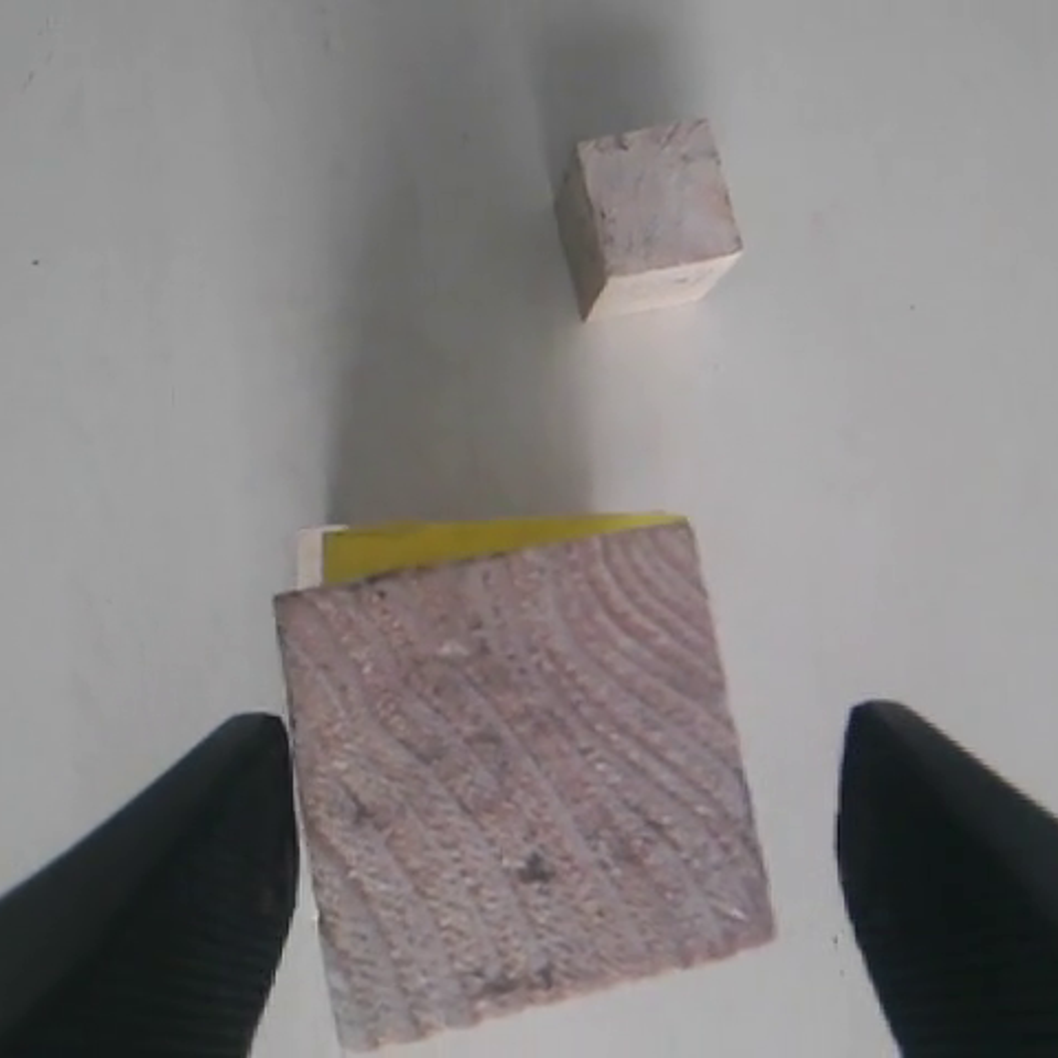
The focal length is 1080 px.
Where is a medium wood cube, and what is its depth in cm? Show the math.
Location: (525, 794)
Endpoints: (475, 561), (560, 998)
Size in pixels = sqrt((560 - 475)**2 + (998 - 561)**2) = 445 px
Physical size ~ 4.6 cm
Depth = focal length * physical size / size in pixels = 1080 * 4.6 / 445 = 11.2 cm
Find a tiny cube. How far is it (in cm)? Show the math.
Location: (649, 230)
Endpoints: (628, 134), (666, 304)
Size in pixels = sqrt((666 - 628)**2 + (304 - 134)**2) = 174 px
Physical size ~ 5.0 cm
Depth = focal length * physical size / size in pixels = 1080 * 5.0 / 174 = 31.0 cm
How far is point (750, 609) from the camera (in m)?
0.324
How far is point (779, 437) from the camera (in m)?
0.333
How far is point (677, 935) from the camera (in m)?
0.116
